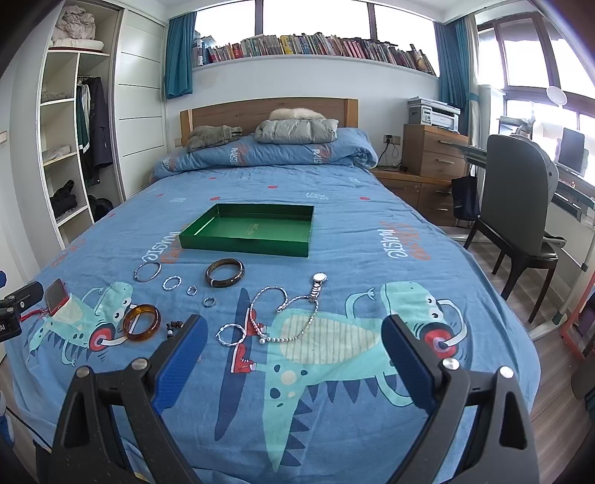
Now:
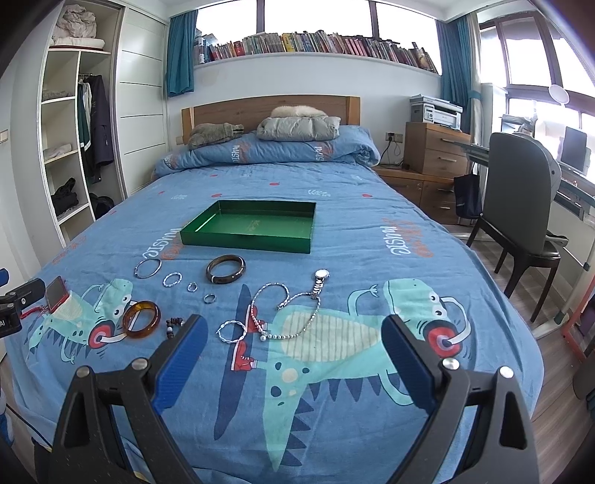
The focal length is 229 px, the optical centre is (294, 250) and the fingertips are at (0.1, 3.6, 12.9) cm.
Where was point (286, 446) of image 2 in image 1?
[285, 447]
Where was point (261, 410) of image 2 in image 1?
[261, 411]
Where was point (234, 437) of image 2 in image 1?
[234, 438]
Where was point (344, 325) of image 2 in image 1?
[342, 329]
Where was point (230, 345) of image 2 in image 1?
[230, 348]
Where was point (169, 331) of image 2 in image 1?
[169, 334]
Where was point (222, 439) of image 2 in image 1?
[223, 440]
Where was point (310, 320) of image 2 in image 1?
[308, 323]
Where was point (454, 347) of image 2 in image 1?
[450, 349]
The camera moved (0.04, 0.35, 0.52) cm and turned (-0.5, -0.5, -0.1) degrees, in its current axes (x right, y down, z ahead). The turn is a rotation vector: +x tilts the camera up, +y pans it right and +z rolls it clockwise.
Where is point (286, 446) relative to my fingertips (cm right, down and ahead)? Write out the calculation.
Match in image 1: (285, 447)
Lens distortion: too large to triangulate
Estimated depth ≈ 17.3 cm
Right of the camera ≈ -0.9 cm
Down from the camera ≈ 20.4 cm
Offset = (right, down, depth) − fingertips = (-0.9, 20.4, 17.3) − (0.1, 3.6, 12.9) = (-1.0, 16.8, 4.4) cm
Would closing now pinch that exact spot? no
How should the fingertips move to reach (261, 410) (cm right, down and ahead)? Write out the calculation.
Match in image 1: (261, 411)
Lens distortion: too large to triangulate
Estimated depth ≈ 20.6 cm
Right of the camera ≈ -3.6 cm
Down from the camera ≈ 17.7 cm
Offset = (right, down, depth) − fingertips = (-3.6, 17.7, 20.6) − (0.1, 3.6, 12.9) = (-3.7, 14.1, 7.7) cm
Would closing now pinch that exact spot? no
